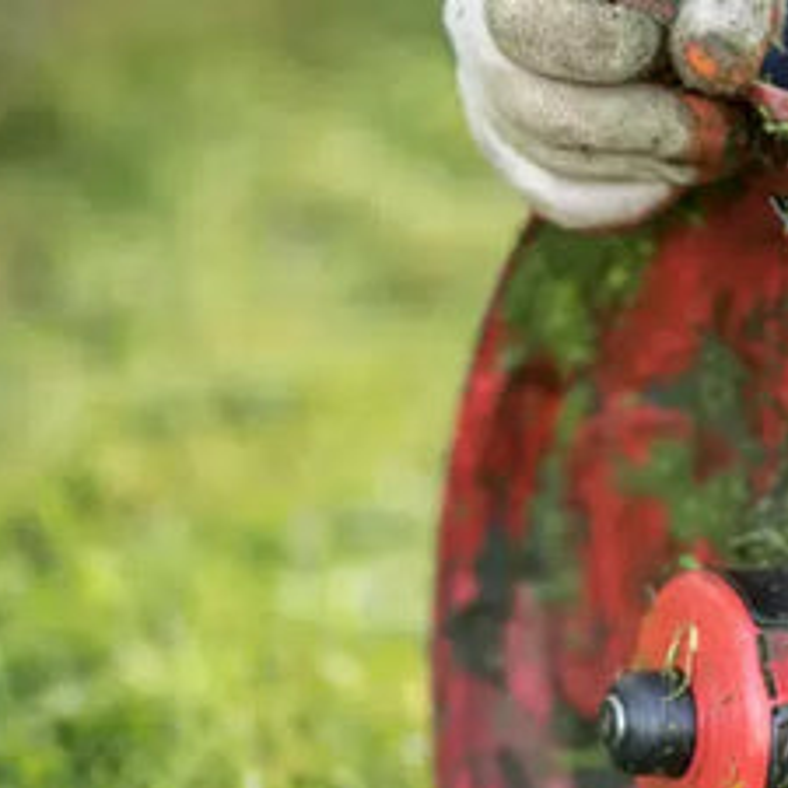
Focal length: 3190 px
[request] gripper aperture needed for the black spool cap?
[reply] About 3.0 cm
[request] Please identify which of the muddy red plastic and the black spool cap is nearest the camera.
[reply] The black spool cap
